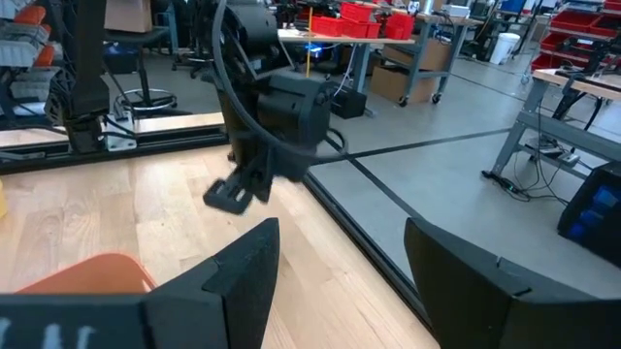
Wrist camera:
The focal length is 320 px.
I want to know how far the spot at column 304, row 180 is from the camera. From the lens, the spot at column 304, row 180 is about 62.0 cm away.
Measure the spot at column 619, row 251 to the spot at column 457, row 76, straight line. The distance from the spot at column 619, row 251 to the spot at column 457, row 76 is 399.0 cm.
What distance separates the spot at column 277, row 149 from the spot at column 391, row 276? The straight-line distance between the spot at column 277, row 149 and the spot at column 391, row 276 is 23.8 cm.
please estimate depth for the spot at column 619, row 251 Along the camera's viewing axis, the spot at column 619, row 251 is 173.6 cm out.
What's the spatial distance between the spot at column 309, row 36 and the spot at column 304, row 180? A straight line from the spot at column 309, row 36 to the spot at column 304, row 180 would be 220.5 cm long.
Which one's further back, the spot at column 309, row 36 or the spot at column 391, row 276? Of the two, the spot at column 309, row 36 and the spot at column 391, row 276, the farther is the spot at column 309, row 36.
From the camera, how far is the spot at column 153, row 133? Looking through the camera, the spot at column 153, row 133 is about 68.5 cm away.
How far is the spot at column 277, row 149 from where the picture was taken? From where the picture was taken, the spot at column 277, row 149 is about 37.5 cm away.
